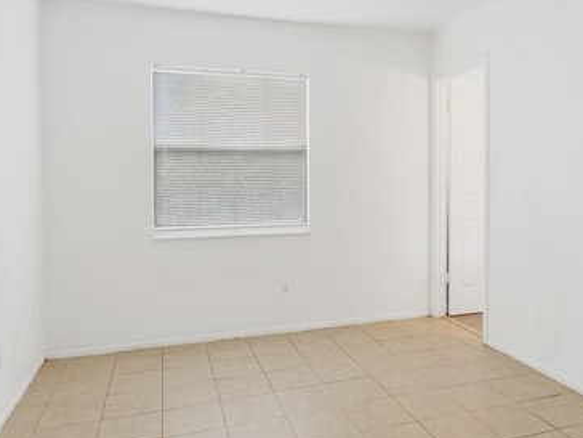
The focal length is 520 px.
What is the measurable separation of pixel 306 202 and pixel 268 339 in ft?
3.59

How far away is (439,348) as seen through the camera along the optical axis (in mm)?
3732

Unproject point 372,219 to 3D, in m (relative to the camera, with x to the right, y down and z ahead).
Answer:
(0.69, -0.01, 4.35)

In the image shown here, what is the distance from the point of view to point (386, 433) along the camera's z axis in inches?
101

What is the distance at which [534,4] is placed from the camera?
10.1ft

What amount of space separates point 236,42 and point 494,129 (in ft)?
6.62

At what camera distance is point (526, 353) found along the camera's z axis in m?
3.37

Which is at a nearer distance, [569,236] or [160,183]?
[569,236]

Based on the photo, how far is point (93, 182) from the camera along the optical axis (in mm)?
3775

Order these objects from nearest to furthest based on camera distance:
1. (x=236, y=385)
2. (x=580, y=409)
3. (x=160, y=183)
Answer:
(x=580, y=409), (x=236, y=385), (x=160, y=183)

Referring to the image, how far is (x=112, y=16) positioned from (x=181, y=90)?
0.67 meters

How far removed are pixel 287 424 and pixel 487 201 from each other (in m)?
2.09

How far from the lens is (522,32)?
10.5 feet

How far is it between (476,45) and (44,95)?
3.07 metres

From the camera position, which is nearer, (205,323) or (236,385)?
(236,385)

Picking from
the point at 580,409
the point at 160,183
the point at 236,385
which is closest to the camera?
the point at 580,409

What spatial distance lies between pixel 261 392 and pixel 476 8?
301 centimetres

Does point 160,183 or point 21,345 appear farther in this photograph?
point 160,183

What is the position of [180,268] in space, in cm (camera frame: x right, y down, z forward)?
(-81, 36, 397)

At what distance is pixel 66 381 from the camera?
3.41 m

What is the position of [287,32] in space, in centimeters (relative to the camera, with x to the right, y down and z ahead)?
(-2, -146, 404)

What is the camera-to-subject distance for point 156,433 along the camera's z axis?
8.86 feet

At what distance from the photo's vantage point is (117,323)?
3.90 meters
